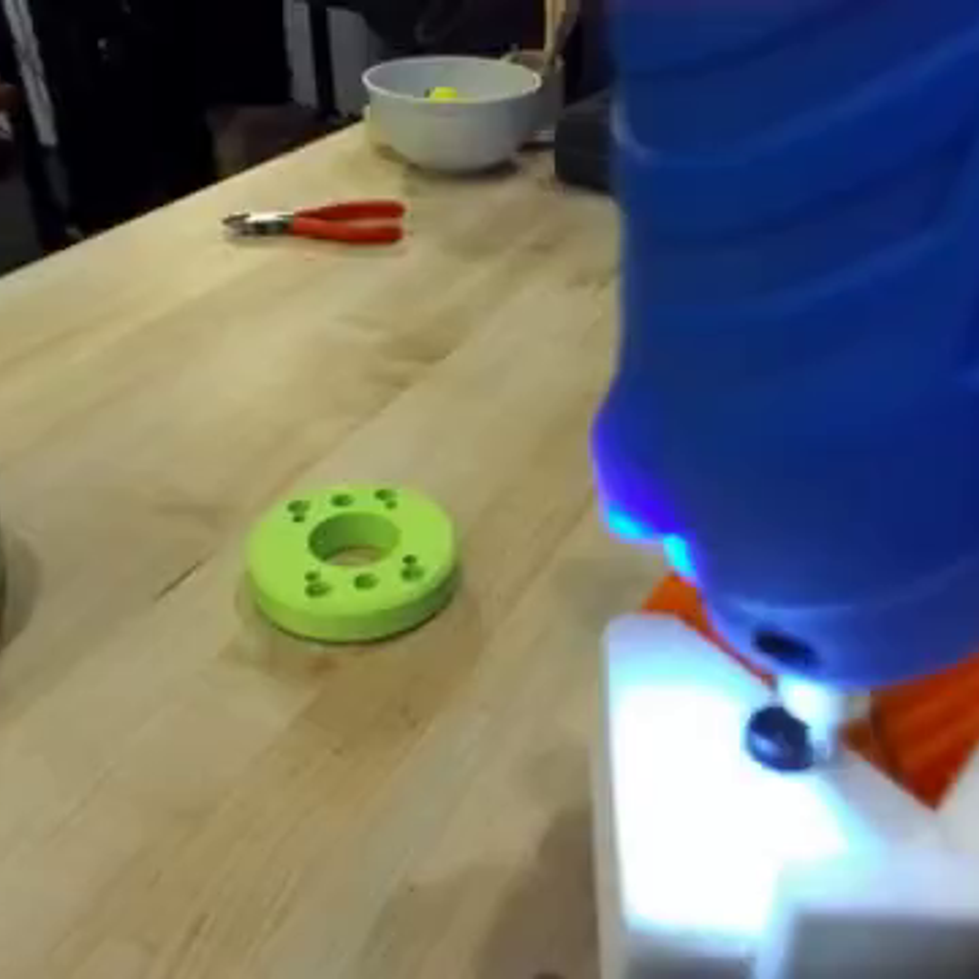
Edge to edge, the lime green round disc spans 0.083 metres.
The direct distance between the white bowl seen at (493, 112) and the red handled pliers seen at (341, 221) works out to 0.163 metres.
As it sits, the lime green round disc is 0.022 metres tall.
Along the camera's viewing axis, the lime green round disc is 0.436 metres out.
